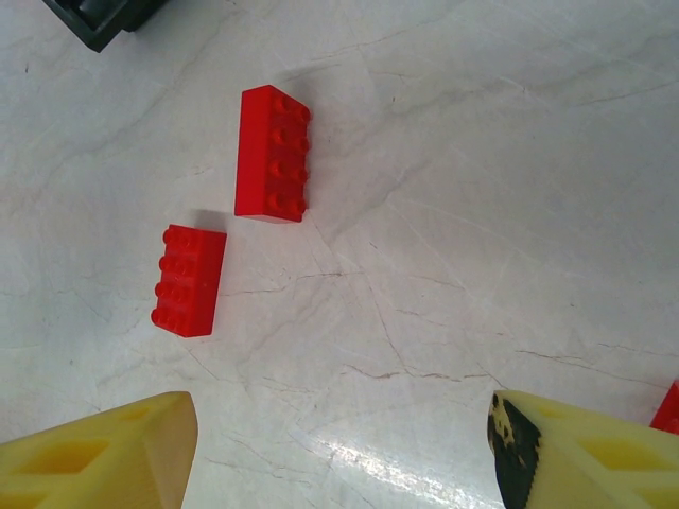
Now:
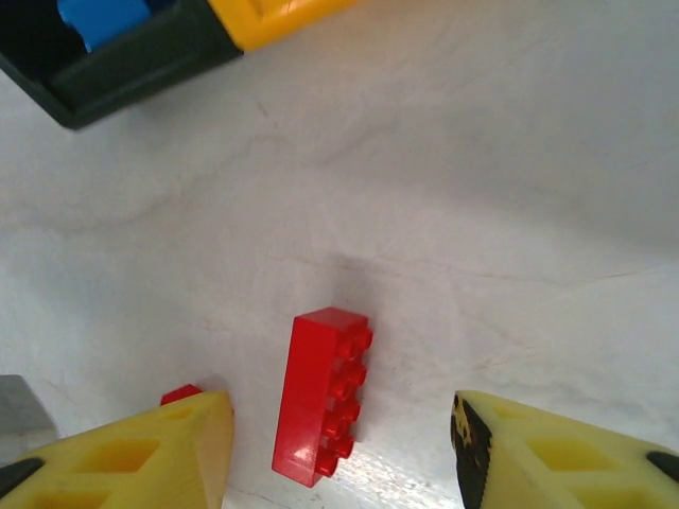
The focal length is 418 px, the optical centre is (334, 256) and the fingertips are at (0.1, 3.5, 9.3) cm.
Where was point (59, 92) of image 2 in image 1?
[85, 15]
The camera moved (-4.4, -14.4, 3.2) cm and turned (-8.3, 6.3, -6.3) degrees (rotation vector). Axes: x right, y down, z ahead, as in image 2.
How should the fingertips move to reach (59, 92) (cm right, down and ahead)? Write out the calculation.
Match in image 1: (85, 15)
Lens distortion: small
Without the rotation = (85, 15) rotated by (8.3, -6.3, 6.3) degrees = (22, -133)
Parallax in y = -133 - 92 = -225 px
Pixels from centre = -133 - 256 = -389 px
Depth = (focal length × move down - pixels from centre × move ahead) / parallax = (418 × (-14.4) - (-389) × 3.2) / (-225) = (-6019.2 - (-1244.8)) / (-225) = -4774.4 / (-225) = 21.2 cm
Right of the camera ≈ -14.1 cm
Down from the camera ≈ -8.4 cm
Offset = (right, down, depth) - fingertips = (-14.1, -8.4, 21.2) - (0.1, 3.5, 9.3) = (-14.2, -11.9, 11.9) cm
If I closed now, would that point be between the fingertips? no
